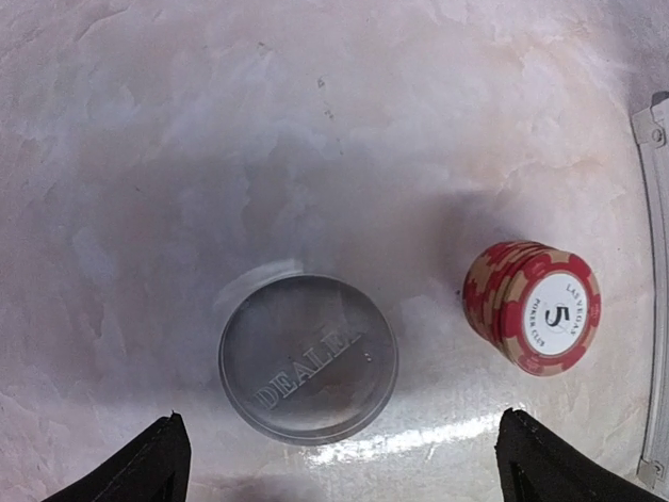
**How far away from the viewer does point column 444, row 75 sit?
A. 3.0 in B. 5.2 in C. 15.5 in D. 9.0 in**
B

**How far away from the viewer does point column 633, row 183 sit?
A. 10.1 in B. 5.5 in**
B

**How far away from the viewer does point column 120, row 237 sit?
A. 1.1 in B. 10.4 in C. 4.9 in D. 2.3 in**
C

**How far away from the viewer does point column 493, row 424 sit?
A. 5.3 in B. 2.7 in C. 20.6 in D. 10.4 in**
A

**How far away from the viewer does point column 323, row 258 sit?
A. 5.1 in B. 10.2 in**
A

